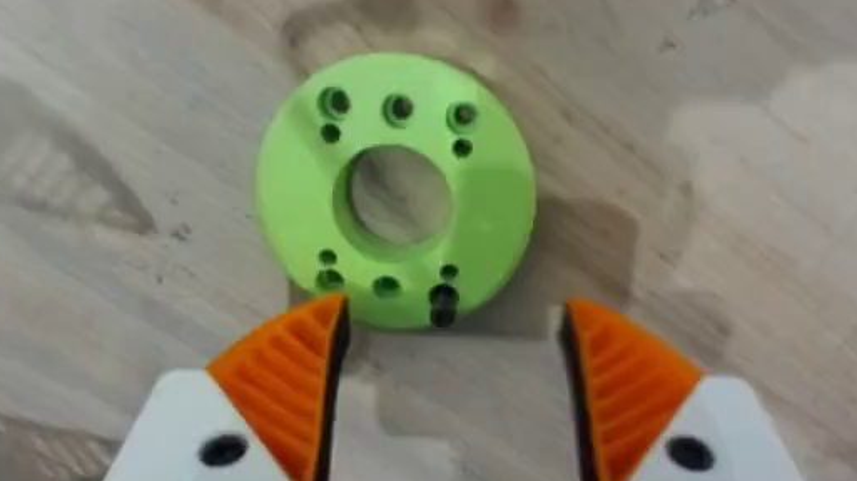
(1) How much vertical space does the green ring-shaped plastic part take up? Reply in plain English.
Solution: It's 0.8 inches tall.
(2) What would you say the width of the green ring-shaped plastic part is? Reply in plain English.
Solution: Best guess: 3.4 inches.
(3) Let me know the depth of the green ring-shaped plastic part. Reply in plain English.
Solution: Close to 7.2 inches.
